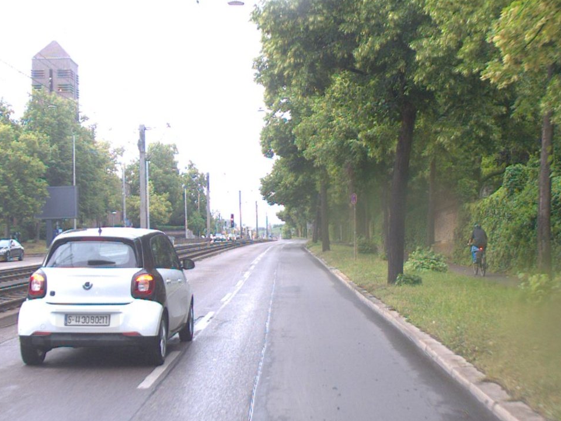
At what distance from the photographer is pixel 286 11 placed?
66.4 ft

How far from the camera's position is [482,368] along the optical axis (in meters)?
9.80

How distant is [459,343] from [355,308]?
7.64 meters

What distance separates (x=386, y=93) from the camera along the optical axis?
20.3m

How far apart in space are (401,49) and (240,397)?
12.4 meters

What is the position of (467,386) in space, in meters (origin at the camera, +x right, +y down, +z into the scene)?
(1.87, 1.67, 9.33)

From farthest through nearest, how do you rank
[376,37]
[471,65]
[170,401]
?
[376,37], [471,65], [170,401]

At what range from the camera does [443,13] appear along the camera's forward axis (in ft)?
56.5

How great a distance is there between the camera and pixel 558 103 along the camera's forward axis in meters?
14.5

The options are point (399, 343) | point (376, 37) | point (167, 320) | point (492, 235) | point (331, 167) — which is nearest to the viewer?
point (167, 320)

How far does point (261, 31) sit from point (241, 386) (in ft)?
40.9

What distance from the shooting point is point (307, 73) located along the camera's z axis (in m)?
21.3

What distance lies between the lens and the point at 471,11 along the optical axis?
14.4m

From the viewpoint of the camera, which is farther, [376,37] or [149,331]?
[376,37]

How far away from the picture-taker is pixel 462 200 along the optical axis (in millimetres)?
39559

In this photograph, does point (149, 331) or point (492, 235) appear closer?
point (149, 331)

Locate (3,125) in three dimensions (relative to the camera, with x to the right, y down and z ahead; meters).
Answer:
(-22.35, -6.52, 76.85)

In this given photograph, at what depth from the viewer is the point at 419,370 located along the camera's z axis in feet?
34.4

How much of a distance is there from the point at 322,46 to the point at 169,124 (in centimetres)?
3404

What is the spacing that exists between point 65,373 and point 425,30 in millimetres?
11688

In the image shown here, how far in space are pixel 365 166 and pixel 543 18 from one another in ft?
92.5

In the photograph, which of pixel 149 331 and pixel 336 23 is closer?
pixel 149 331

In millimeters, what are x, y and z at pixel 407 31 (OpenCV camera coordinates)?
(2686, -3619, 19982)
